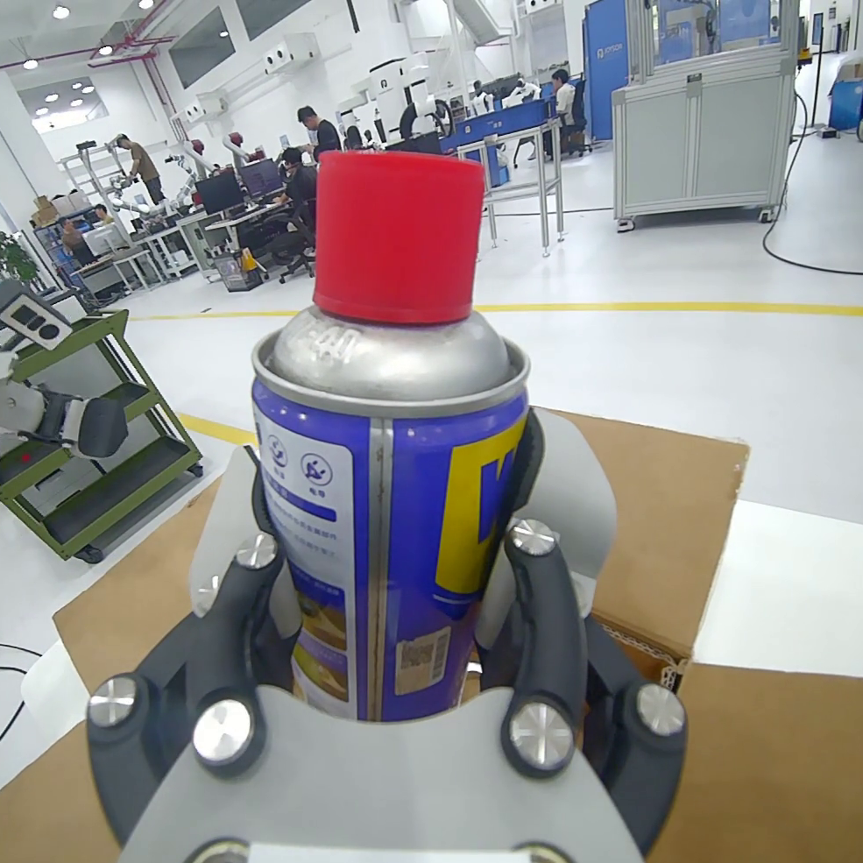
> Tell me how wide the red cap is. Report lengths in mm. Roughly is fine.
31 mm or so.
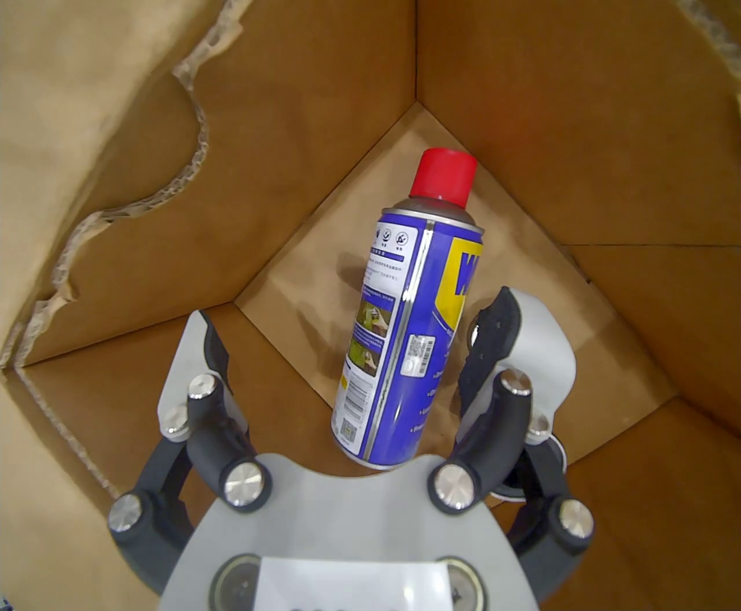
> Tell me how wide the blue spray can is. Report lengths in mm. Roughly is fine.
58 mm or so.
